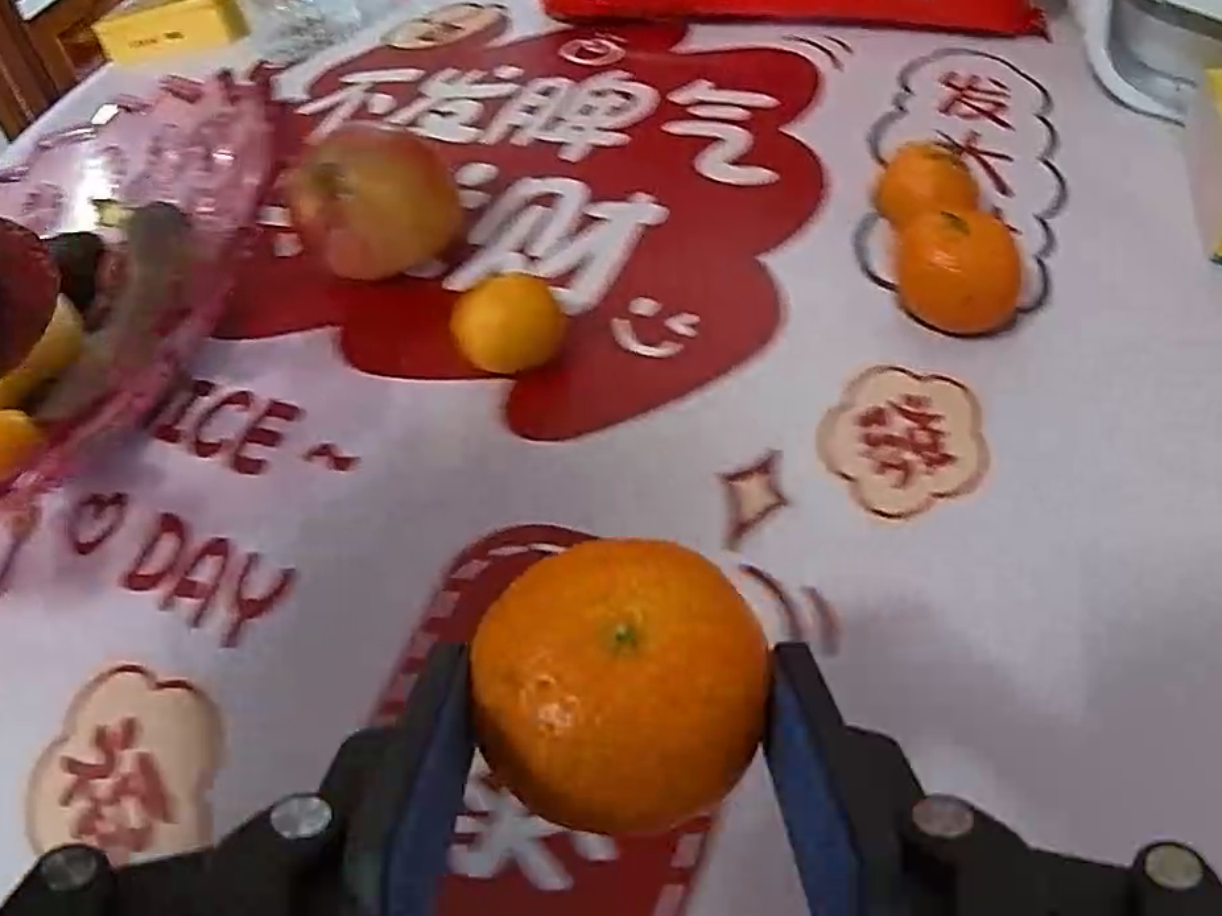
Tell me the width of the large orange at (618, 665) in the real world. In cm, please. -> 4.1 centimeters
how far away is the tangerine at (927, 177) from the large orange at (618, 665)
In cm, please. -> 23.0 centimeters
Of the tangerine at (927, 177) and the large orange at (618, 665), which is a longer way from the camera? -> the tangerine
